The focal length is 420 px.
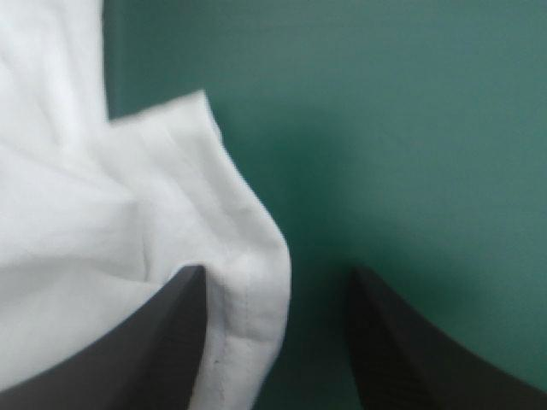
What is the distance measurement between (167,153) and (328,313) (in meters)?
0.066

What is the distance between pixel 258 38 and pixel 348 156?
43 millimetres

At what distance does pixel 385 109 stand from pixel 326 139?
1.9cm

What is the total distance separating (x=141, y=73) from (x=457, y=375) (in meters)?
0.108

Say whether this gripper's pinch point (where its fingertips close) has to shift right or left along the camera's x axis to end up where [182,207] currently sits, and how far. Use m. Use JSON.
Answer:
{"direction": "left", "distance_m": 0.027}

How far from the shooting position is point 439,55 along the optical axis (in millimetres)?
118

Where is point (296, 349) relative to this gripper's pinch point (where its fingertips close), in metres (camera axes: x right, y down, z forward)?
(0.006, 0.017, 0.004)

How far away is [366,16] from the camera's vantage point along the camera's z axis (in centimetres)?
11.8

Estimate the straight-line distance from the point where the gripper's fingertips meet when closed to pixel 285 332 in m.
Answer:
0.012

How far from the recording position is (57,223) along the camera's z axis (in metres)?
0.121

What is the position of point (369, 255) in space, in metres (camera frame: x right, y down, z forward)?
(0.028, 0.021, 0.123)

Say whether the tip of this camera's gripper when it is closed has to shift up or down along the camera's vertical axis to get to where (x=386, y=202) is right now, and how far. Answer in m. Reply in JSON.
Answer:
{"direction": "up", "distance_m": 0.027}

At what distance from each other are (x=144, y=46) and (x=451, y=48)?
87 millimetres

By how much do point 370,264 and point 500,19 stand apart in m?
0.076

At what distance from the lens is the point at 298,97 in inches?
4.77

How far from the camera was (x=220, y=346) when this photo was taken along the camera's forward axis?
125mm

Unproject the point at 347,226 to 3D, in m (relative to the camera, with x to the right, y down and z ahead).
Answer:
(0.022, 0.012, 0.122)

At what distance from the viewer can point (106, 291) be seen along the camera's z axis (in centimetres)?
12.5

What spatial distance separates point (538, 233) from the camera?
0.390 ft

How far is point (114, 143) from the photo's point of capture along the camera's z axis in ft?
0.400

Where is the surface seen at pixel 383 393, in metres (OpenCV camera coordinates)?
(0.023, 0.044, 0.089)

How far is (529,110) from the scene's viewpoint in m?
0.117
